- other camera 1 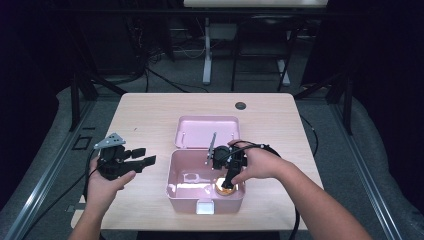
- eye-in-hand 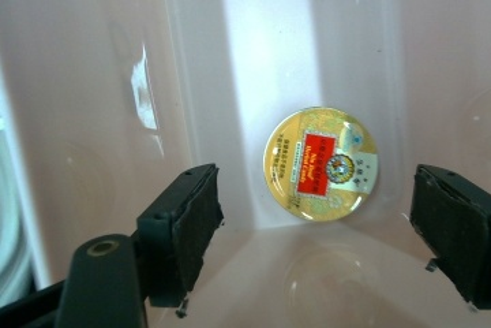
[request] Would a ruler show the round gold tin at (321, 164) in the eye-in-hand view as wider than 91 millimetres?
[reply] No.
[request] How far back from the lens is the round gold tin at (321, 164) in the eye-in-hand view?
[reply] 178 millimetres.
